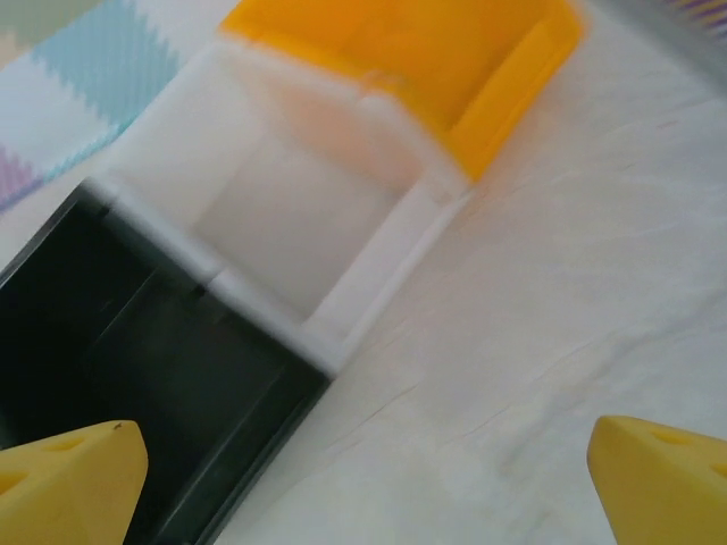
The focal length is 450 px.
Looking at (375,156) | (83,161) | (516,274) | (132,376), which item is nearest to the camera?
(516,274)

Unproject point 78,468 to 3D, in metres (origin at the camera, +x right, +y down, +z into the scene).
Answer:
(-0.046, 0.032, 0.073)

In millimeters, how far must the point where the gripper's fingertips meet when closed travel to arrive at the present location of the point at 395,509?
147

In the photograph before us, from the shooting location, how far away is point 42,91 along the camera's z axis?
0.367 meters

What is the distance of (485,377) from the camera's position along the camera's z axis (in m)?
0.226

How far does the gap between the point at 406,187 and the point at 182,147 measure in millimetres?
148

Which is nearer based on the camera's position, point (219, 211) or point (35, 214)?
point (219, 211)

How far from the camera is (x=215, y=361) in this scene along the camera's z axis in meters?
0.276

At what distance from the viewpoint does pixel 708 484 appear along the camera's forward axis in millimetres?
63

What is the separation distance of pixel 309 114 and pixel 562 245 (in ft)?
0.542

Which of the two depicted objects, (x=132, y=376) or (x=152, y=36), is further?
(x=152, y=36)

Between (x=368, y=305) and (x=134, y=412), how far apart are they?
17.1 cm

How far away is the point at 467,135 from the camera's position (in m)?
0.233

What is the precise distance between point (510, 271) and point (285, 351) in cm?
12.8

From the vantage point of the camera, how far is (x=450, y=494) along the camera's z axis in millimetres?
211

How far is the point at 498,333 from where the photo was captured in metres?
0.233

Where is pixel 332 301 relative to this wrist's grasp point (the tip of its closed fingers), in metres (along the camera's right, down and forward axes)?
(-0.014, -0.022, 0.125)

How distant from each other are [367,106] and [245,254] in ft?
0.444

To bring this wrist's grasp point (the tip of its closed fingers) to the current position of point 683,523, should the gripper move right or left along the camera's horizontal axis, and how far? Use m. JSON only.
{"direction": "right", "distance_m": 0.048}

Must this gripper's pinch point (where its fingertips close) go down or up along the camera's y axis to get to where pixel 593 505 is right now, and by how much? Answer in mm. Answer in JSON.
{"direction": "down", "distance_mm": 66}

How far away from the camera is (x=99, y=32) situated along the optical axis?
351mm

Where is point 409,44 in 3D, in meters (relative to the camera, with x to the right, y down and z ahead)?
(0.038, -0.170, 0.329)

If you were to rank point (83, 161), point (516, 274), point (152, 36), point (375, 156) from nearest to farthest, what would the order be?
point (516, 274), point (375, 156), point (152, 36), point (83, 161)

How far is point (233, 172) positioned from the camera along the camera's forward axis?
334 millimetres

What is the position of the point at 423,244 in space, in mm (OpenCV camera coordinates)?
(34, -15, 232)

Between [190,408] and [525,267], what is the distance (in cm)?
21.2

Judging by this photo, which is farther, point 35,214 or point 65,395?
point 35,214
